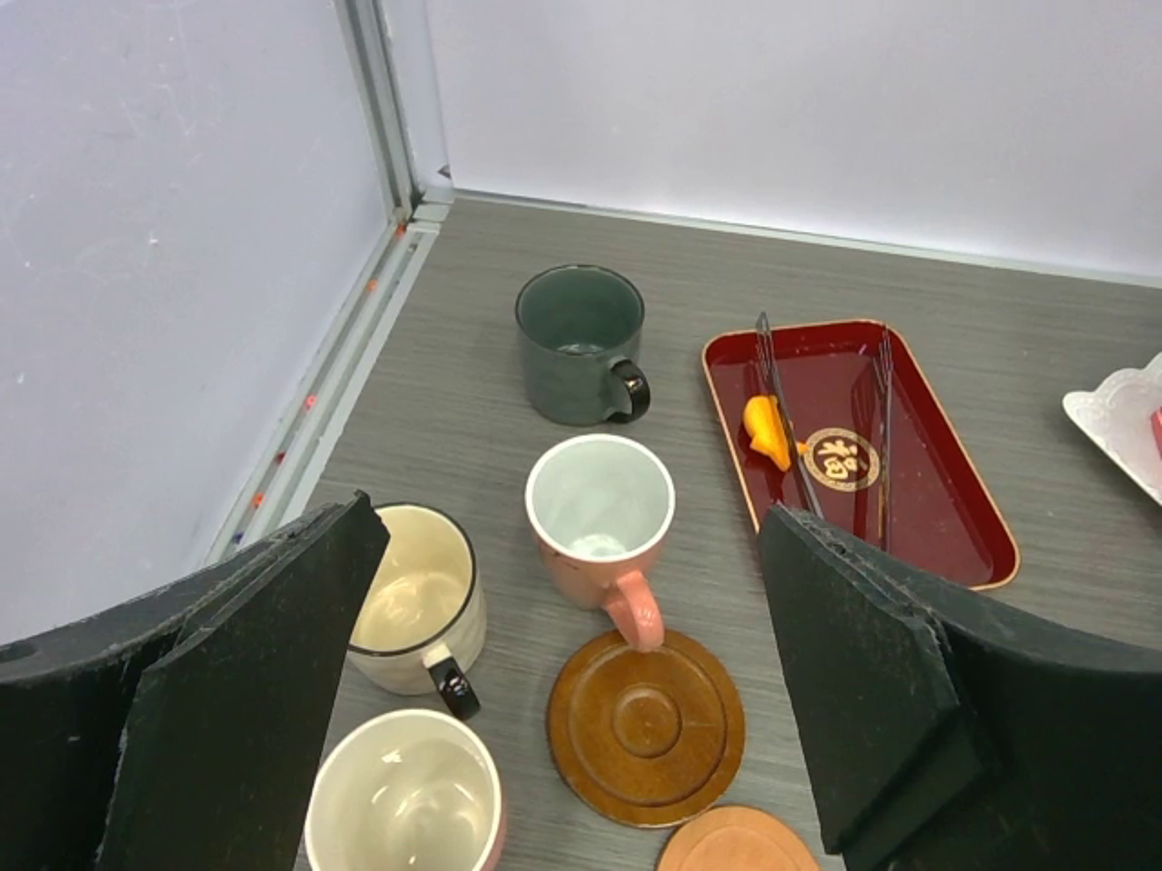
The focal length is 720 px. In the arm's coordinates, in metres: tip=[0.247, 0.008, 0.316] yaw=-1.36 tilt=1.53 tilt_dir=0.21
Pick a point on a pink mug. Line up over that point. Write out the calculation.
Pink mug: at (600, 490)
Going straight down, the gripper lands at: (573, 805)
Gap right in the image ~ 0.017 m
Gap up in the image ~ 0.165 m
Image right, in the arm's axes = (cos(yaw), sin(yaw)) = (cos(-1.36), sin(-1.36)) = (0.209, -0.978)
Image up, in the arm's axes = (-sin(yaw), cos(yaw)) = (0.978, 0.209)
Move = gap right * image right + gap up * image up = 0.017 * (0.209, -0.978) + 0.165 * (0.978, 0.209) = (0.165, 0.018) m
Goal = tip + move = (0.247, 0.008) + (0.165, 0.018) = (0.412, 0.026) m
Length of the move = sqrt(0.165**2 + 0.018**2) = 0.166 m
Lined up before moving (within 0.02 m)? 0.166 >= 0.02, so no
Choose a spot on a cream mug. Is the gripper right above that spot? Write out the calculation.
Cream mug: at (429, 606)
Going straight down, the gripper lands at: (573, 805)
Gap right in the image ~ -0.090 m
Gap up in the image ~ 0.111 m
Image right, in the arm's axes = (cos(yaw), sin(yaw)) = (cos(-1.36), sin(-1.36)) = (0.209, -0.978)
Image up, in the arm's axes = (-sin(yaw), cos(yaw)) = (0.978, 0.209)
Move = gap right * image right + gap up * image up = -0.090 * (0.209, -0.978) + 0.111 * (0.978, 0.209) = (0.090, 0.111) m
Goal = tip + move = (0.247, 0.008) + (0.090, 0.111) = (0.337, 0.119) m
Length of the move = sqrt(0.090**2 + 0.111**2) = 0.143 m
Lined up (within 0.02 m)? 0.143 >= 0.02, so no
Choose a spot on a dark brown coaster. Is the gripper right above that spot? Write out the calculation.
Dark brown coaster: at (647, 726)
Going straight down, the gripper lands at: (573, 805)
Gap right in the image ~ 0.042 m
Gap up in the image ~ 0.037 m
Image right, in the arm's axes = (cos(yaw), sin(yaw)) = (cos(-1.36), sin(-1.36)) = (0.209, -0.978)
Image up, in the arm's axes = (-sin(yaw), cos(yaw)) = (0.978, 0.209)
Move = gap right * image right + gap up * image up = 0.042 * (0.209, -0.978) + 0.037 * (0.978, 0.209) = (0.045, -0.033) m
Goal = tip + move = (0.247, 0.008) + (0.045, -0.033) = (0.292, -0.025) m
Length of the move = sqrt(0.045**2 + (-0.033)**2) = 0.056 m
Lined up (within 0.02 m)? 0.056 >= 0.02, so no
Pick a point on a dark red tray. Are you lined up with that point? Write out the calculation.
Dark red tray: at (950, 530)
Going straight down, the gripper lands at: (573, 805)
Gap right in the image ~ 0.260 m
Gap up in the image ~ 0.166 m
Image right, in the arm's axes = (cos(yaw), sin(yaw)) = (cos(-1.36), sin(-1.36)) = (0.209, -0.978)
Image up, in the arm's axes = (-sin(yaw), cos(yaw)) = (0.978, 0.209)
Move = gap right * image right + gap up * image up = 0.260 * (0.209, -0.978) + 0.166 * (0.978, 0.209) = (0.217, -0.220) m
Goal = tip + move = (0.247, 0.008) + (0.217, -0.220) = (0.464, -0.212) m
Length of the move = sqrt(0.217**2 + (-0.220)**2) = 0.309 m
Lined up (within 0.02 m)? 0.309 >= 0.02, so no
